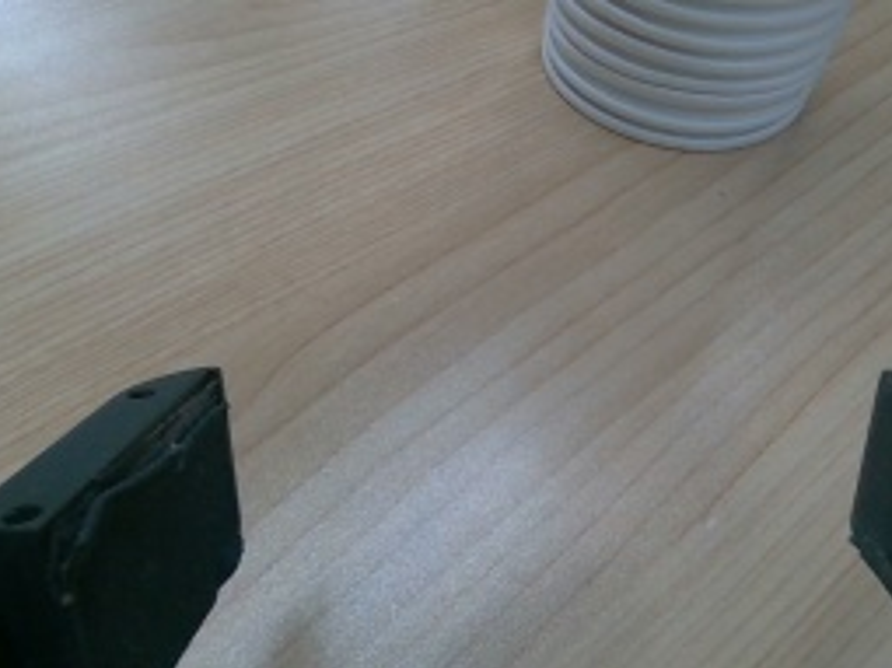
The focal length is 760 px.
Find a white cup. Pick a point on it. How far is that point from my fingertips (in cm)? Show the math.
Where the fingertips would meet: at (568, 433), depth ~ 11.2 cm
White cup: at (694, 75), depth ~ 17.0 cm
Forward = object depth - fingertip depth = 17.0 - 11.2 = 5.8 cm
Right of the fingertips ~ 3.4 cm
Down from the fingertips ~ -8.0 cm
Straight-line distance = sqrt(forward**2 + right**2 + down**2) = sqrt(5.8**2 + 3.4**2 + (-8.0)**2) = 10.4 cm
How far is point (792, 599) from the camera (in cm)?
12.8
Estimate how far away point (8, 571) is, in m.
0.07
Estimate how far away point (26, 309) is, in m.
0.15
